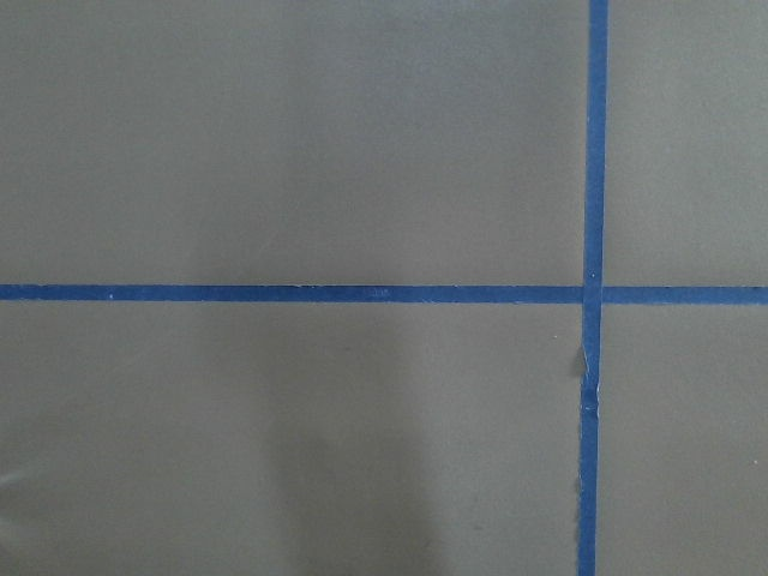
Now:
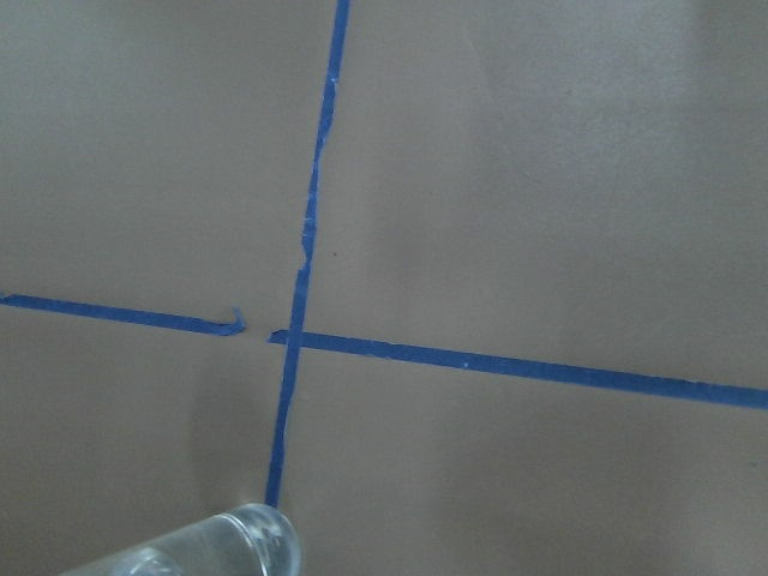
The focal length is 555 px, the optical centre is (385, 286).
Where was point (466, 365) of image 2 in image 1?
[111, 296]
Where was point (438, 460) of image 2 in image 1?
[98, 386]
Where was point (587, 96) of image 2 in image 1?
[189, 22]
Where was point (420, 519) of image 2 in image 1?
[90, 441]
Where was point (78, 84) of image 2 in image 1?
out of view
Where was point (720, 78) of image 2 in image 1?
out of view
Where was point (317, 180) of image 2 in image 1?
out of view
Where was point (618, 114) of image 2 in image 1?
[218, 40]
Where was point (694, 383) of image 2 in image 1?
[300, 287]
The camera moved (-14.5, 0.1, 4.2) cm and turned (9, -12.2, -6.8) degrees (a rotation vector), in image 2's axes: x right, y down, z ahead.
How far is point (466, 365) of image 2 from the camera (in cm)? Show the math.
Match in image 1: (111, 296)
Lens distortion: small
With the camera's turn undone = (111, 296) rotated by (-9, 12.2, 6.8) degrees = (239, 356)
Disparity in x = 239 - 466 = -227 px
Pixels from centre = 239 - 385 = -146 px
Depth = (focal length * move right - pixels from centre * move ahead) / disparity = (555 * (-14.5) - (-146) * 4.2) / (-227) = (-8047.5 - (-613.2)) / (-227) = -7434.3 / (-227) = 32.8 cm
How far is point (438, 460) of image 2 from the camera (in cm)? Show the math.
Match in image 1: (98, 386)
Lens distortion: small
With the camera's turn undone = (98, 386) rotated by (-9, 12.2, 6.8) degrees = (214, 440)
Disparity in x = 214 - 438 = -224 px
Pixels from centre = 214 - 385 = -171 px
Depth = (focal length * move right - pixels from centre * move ahead) / disparity = (555 * (-14.5) - (-171) * 4.2) / (-224) = (-8047.5 - (-718.2)) / (-224) = -7329.3 / (-224) = 32.7 cm
